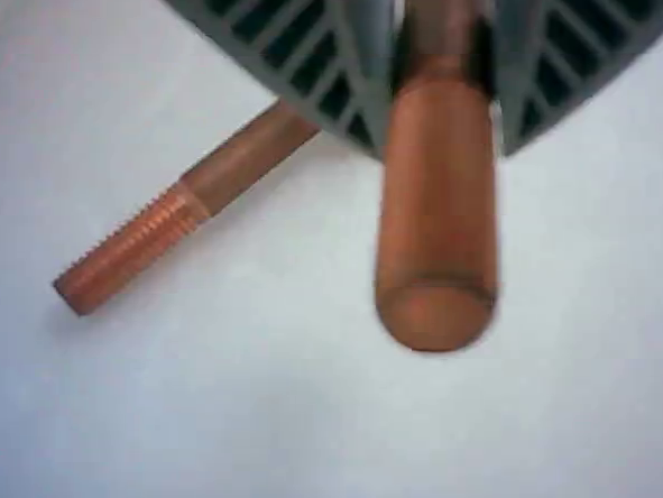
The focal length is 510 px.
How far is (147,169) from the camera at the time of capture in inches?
7.47

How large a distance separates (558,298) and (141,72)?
0.184 m

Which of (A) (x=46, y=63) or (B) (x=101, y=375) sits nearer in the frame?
(A) (x=46, y=63)

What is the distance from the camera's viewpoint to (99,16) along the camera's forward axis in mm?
166

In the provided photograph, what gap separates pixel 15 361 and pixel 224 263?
11.3 cm

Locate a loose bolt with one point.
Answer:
(183,211)

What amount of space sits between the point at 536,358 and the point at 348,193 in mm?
115

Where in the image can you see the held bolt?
(434,239)

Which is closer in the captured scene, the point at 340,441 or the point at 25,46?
the point at 25,46

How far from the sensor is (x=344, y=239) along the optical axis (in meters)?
0.205

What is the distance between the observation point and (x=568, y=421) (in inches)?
9.68

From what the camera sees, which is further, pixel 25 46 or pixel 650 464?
pixel 650 464

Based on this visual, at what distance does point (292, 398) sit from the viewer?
24.2 centimetres

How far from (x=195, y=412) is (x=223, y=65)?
161mm

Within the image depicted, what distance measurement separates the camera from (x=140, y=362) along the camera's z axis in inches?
9.14

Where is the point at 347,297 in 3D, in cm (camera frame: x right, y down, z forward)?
(0.7, 2.1, 21.8)

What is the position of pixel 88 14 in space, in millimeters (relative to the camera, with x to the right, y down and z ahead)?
(-80, -77, 165)

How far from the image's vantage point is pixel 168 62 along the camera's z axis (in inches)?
6.79

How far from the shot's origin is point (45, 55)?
170mm
